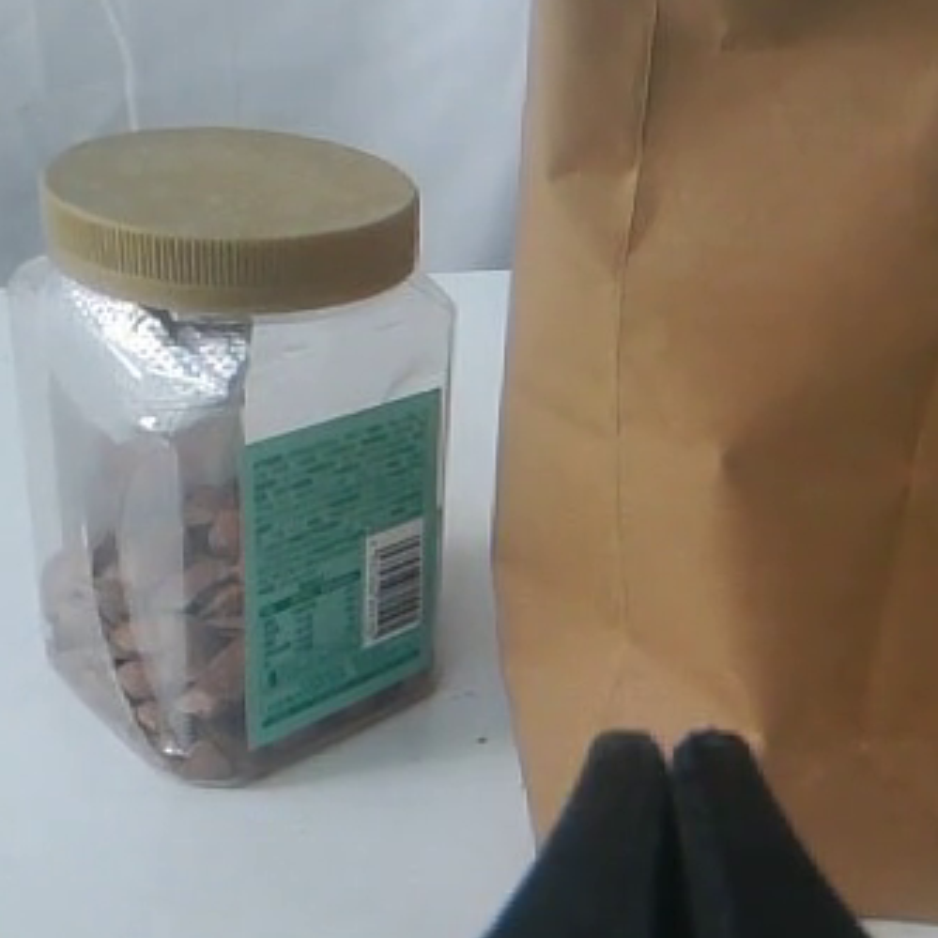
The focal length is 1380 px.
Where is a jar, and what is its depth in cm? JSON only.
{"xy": [235, 336], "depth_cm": 33.6}
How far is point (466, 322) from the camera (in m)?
0.713
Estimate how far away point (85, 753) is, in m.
0.401
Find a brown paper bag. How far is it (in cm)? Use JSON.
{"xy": [928, 153], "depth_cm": 27.0}
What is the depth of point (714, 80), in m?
0.272
